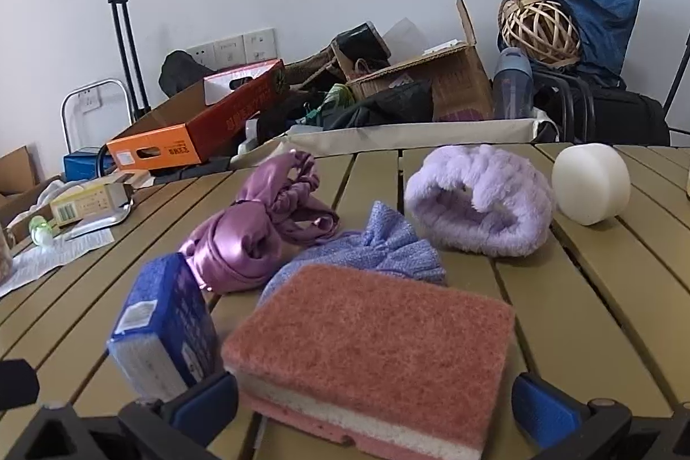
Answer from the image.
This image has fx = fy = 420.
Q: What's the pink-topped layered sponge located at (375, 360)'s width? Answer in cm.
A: 6.7
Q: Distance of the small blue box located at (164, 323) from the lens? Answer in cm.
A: 14.7
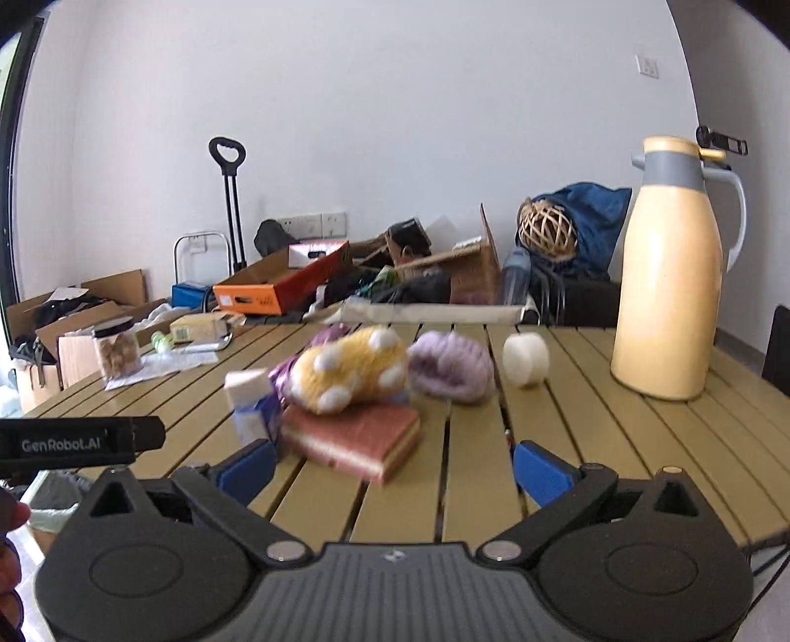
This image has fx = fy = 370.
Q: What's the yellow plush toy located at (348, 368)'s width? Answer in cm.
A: 5.4
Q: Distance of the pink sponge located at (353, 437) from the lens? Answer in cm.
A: 27.2
